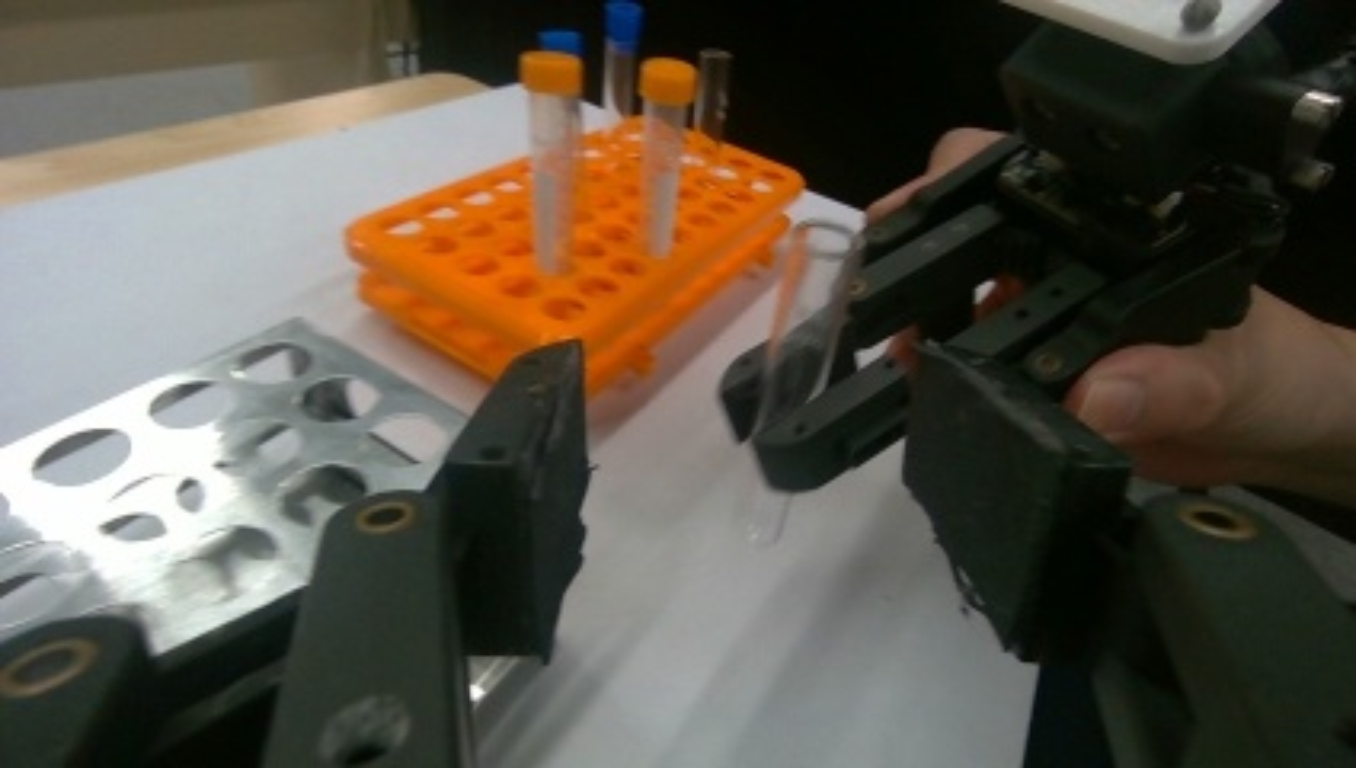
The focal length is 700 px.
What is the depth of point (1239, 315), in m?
0.166
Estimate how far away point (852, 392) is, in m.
0.163
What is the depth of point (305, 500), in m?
0.154
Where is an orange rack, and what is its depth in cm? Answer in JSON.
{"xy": [455, 280], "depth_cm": 27.3}
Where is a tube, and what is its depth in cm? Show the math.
Position in the image: (548, 68)
Edges: (550, 52), (550, 273)
Apparent size = 273 - 52 = 221 px
Physical size: about 8.3 cm
Distance = focal length * physical size / apparent size = 700 * 8.3 / 221 = 26.3 cm
